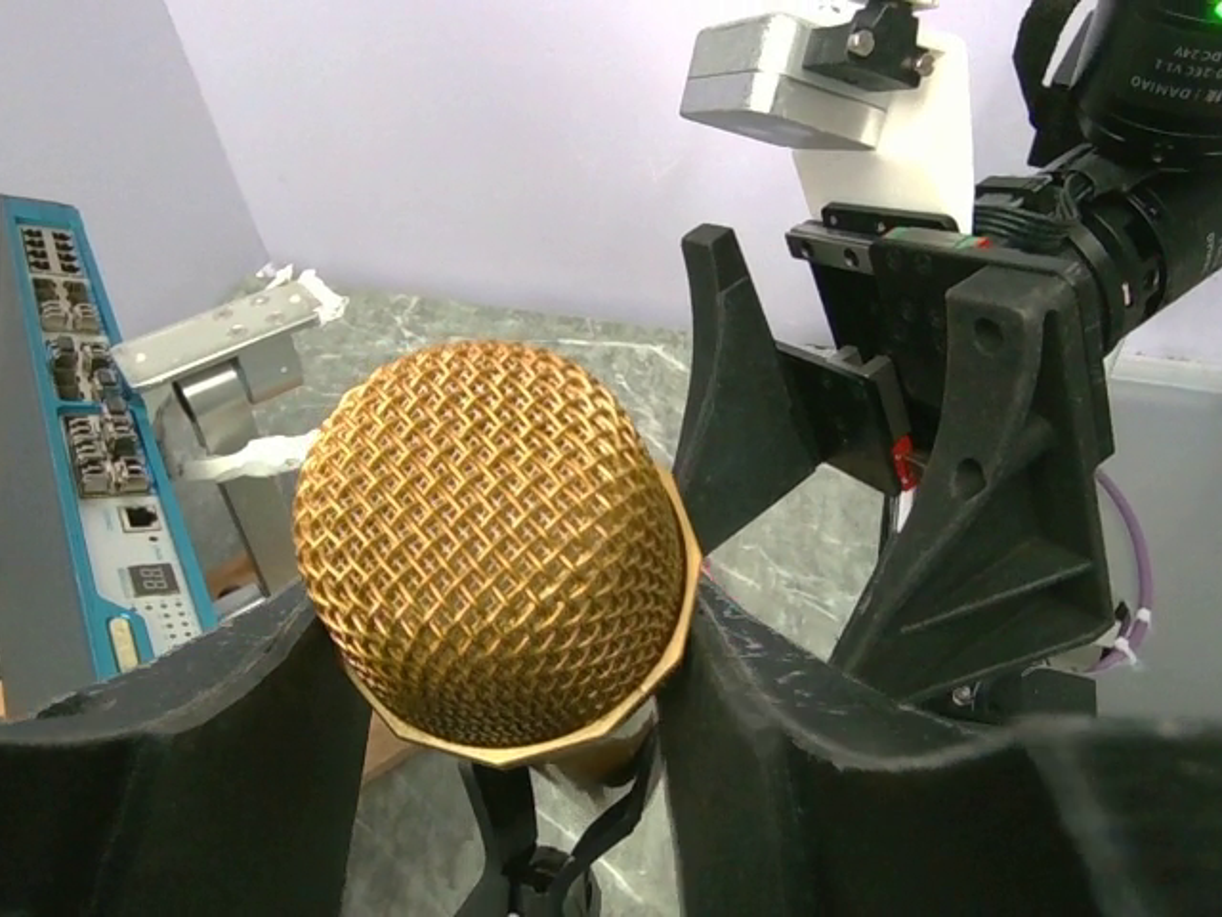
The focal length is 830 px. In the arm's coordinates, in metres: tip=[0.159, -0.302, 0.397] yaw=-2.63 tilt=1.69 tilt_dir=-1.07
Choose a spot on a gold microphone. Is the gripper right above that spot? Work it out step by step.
Gold microphone: pixel (493, 530)
Where the gripper would land: (521, 560)
Error right in the picture ~ 0.002 m
Error up in the picture ~ -0.024 m, after correcting for the viewing angle (in raw pixels, the point is above the landing spot)
Picture right, in the arm's axes = (cos(yaw), sin(yaw)) = (cos(-2.63), sin(-2.63)) = (-0.872, -0.490)
Picture up, in the arm's axes = (-sin(yaw), cos(yaw)) = (0.490, -0.872)
Move = error right * picture right + error up * picture up = 0.002 * (-0.872, -0.490) + (-0.024) * (0.490, -0.872) = (-0.014, 0.020) m
New position = tip + move = (0.159, -0.302) + (-0.014, 0.020) = (0.145, -0.282) m
Distance to move = sqrt((-0.014)**2 + 0.020**2) = 0.024 m
Lined up (within 0.02 m)? 0.024 >= 0.02, so no
